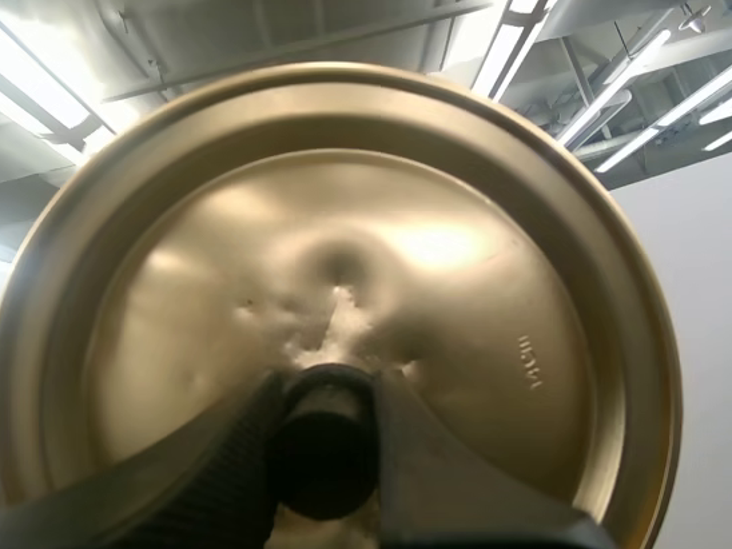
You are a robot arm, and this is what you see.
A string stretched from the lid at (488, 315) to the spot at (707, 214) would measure 573 mm.
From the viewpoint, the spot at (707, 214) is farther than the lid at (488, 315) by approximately 436 mm.
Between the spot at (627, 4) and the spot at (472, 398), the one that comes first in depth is the spot at (472, 398).
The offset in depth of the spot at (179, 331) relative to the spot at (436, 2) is -1970 mm.
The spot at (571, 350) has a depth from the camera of 149 mm.
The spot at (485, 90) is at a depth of 2721 mm.
